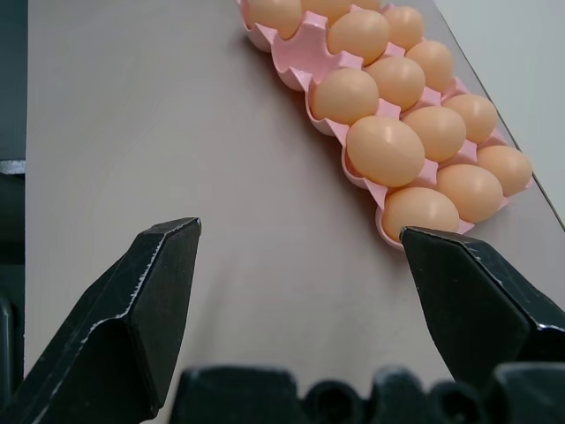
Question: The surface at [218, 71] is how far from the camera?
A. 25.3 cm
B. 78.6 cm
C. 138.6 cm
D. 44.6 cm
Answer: A

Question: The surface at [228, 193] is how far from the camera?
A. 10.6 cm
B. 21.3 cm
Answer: B

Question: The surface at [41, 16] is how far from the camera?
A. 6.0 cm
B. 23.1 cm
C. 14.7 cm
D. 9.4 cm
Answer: B

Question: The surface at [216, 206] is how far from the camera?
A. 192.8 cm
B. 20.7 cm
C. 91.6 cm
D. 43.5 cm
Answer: B

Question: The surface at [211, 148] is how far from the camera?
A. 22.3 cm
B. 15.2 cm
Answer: A

